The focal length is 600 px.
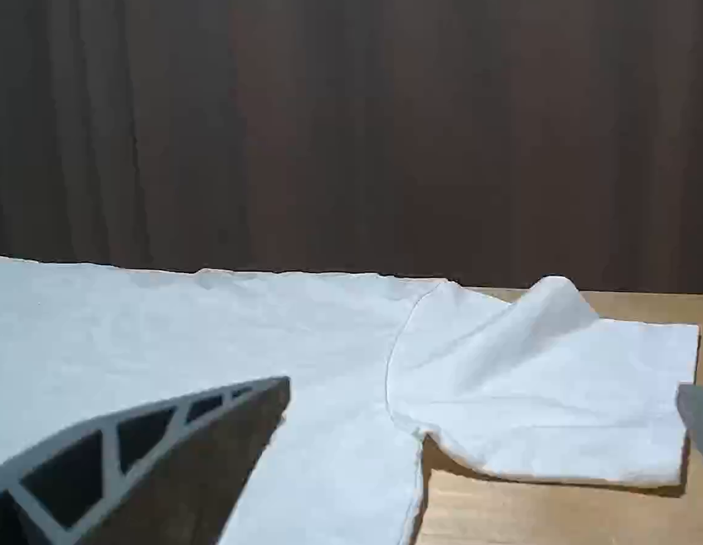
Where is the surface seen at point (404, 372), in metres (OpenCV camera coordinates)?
(0.028, 0.059, 0.349)

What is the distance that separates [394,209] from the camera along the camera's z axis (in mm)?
1071

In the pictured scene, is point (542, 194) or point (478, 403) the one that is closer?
point (478, 403)

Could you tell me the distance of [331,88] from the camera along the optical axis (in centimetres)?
102.2

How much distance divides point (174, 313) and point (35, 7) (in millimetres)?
985

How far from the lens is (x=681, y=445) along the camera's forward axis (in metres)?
0.248

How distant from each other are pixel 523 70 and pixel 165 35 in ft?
2.101

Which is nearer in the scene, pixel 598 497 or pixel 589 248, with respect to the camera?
pixel 598 497

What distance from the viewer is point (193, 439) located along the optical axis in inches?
3.55

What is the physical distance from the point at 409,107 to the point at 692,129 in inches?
18.83

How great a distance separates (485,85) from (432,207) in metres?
0.233

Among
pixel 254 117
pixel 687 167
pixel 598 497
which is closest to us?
pixel 598 497

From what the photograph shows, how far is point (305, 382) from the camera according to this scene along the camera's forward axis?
0.355 meters

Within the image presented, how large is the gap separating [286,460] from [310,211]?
84.8 cm

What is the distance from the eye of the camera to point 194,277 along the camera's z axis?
1.730ft

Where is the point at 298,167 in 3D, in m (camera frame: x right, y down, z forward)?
(-0.102, -0.187, 1.089)

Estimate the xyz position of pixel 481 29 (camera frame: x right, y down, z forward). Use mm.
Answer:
(202, -399, 926)

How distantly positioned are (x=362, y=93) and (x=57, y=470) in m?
0.990

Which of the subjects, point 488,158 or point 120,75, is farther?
point 120,75

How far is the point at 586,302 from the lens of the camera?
428mm

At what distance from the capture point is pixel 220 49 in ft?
3.465

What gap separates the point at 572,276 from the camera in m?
1.023

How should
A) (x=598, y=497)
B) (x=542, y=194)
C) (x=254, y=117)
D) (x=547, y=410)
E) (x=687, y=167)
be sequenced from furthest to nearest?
1. (x=254, y=117)
2. (x=542, y=194)
3. (x=687, y=167)
4. (x=547, y=410)
5. (x=598, y=497)
